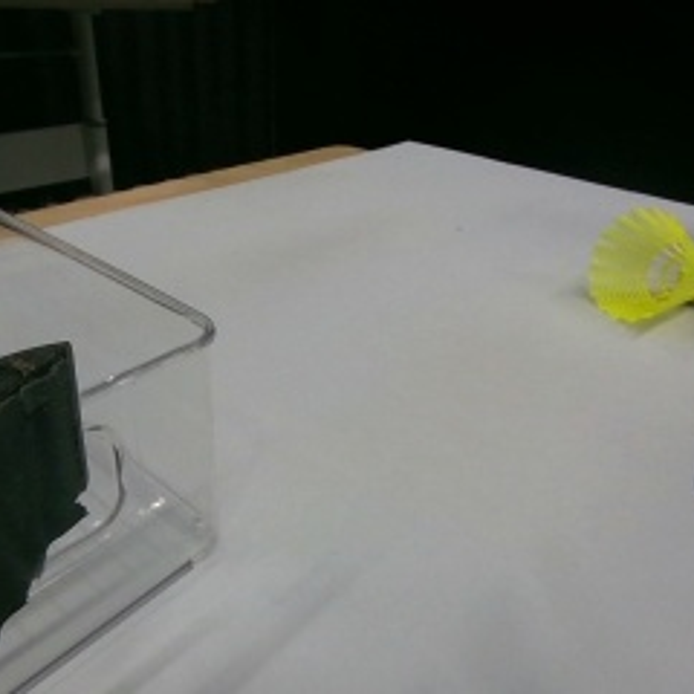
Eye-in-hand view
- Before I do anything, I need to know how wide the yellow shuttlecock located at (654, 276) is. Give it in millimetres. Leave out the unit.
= 59
